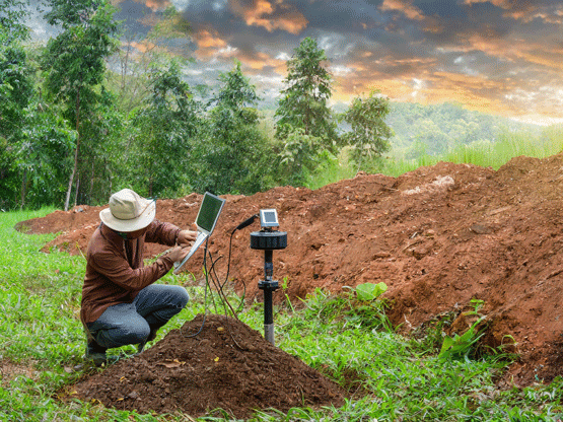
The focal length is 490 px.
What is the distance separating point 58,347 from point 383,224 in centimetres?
333

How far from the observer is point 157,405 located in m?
2.39

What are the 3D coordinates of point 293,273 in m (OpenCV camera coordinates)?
(0.12, 0.63, 4.97)

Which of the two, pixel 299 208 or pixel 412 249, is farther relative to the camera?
pixel 299 208

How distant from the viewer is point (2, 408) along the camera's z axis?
242 cm

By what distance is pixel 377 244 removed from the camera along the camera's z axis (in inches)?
189

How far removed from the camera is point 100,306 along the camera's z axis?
2987mm

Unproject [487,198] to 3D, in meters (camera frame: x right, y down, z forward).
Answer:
(2.08, -0.13, 5.00)

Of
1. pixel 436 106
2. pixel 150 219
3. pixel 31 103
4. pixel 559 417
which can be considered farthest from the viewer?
pixel 436 106

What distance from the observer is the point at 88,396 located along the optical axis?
8.24 ft

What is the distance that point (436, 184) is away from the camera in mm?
5873

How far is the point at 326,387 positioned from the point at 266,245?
32.7 inches

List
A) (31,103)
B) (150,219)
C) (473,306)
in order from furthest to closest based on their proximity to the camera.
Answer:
1. (31,103)
2. (473,306)
3. (150,219)

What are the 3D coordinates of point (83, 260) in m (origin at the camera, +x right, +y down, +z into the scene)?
(-2.56, 0.64, 6.40)

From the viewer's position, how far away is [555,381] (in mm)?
2579

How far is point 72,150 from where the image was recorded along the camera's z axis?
46.4ft

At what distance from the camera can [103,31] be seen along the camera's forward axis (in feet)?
42.8

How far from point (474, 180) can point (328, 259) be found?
2123 mm

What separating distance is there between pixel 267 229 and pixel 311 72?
1193cm

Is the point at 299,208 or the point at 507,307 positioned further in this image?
the point at 299,208

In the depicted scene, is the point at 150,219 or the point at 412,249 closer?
the point at 150,219

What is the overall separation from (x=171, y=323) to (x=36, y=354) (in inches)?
45.5

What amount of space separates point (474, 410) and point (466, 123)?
1338cm
